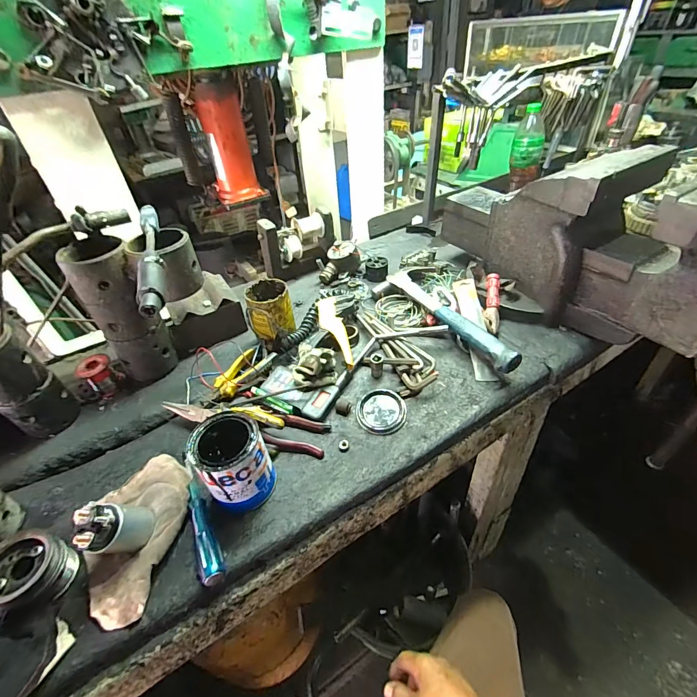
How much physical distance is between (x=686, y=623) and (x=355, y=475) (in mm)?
1214

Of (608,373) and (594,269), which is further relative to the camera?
(608,373)

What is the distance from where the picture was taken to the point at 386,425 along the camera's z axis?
0.548m

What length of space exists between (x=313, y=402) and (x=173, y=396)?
241mm

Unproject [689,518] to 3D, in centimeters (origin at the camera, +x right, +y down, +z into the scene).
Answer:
(101.2, 50.4, 108.5)

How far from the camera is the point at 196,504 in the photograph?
0.465 meters

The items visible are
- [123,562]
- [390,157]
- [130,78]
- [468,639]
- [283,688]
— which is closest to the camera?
[123,562]

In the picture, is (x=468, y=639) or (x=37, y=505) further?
(x=468, y=639)

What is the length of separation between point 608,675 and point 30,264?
5.218 feet

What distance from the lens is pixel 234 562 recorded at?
42.4 centimetres

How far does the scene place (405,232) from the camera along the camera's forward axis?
103.7 centimetres

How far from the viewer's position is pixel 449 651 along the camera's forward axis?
0.570 m

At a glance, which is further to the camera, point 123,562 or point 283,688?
point 283,688

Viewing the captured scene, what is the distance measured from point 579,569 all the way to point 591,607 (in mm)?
95

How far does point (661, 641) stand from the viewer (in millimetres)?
1000

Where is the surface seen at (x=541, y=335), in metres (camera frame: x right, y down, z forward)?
(0.354, -0.024, 0.671)

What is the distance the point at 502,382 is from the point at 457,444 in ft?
0.431

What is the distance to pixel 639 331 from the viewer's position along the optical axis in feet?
1.876

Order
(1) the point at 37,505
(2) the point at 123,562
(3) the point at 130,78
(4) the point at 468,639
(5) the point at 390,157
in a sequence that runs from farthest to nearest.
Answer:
(5) the point at 390,157, (3) the point at 130,78, (4) the point at 468,639, (1) the point at 37,505, (2) the point at 123,562

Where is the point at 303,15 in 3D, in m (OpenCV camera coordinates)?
(-0.090, -0.671, 0.737)

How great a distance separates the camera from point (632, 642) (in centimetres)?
100.5

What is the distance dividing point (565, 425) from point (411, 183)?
117.8 centimetres

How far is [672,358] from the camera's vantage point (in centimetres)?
117.8
